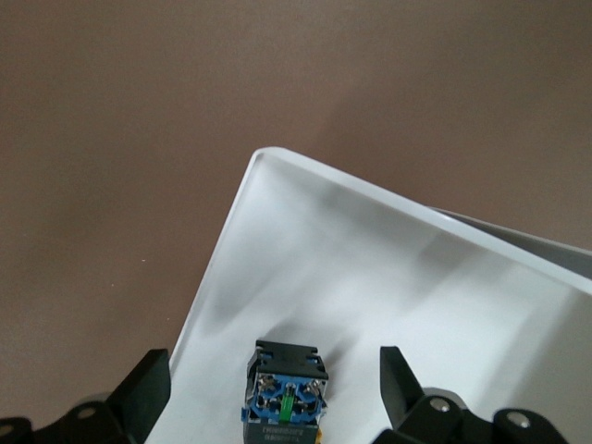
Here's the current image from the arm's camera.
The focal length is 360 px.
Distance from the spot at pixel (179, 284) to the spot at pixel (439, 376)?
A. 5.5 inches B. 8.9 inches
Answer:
B
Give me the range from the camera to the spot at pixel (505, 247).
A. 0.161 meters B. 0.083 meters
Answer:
A
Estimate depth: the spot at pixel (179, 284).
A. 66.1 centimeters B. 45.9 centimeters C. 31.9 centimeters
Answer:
C
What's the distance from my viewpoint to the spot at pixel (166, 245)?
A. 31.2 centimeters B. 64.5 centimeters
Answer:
A
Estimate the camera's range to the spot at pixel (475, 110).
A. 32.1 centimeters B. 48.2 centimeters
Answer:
A
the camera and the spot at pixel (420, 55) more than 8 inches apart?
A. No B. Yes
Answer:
B
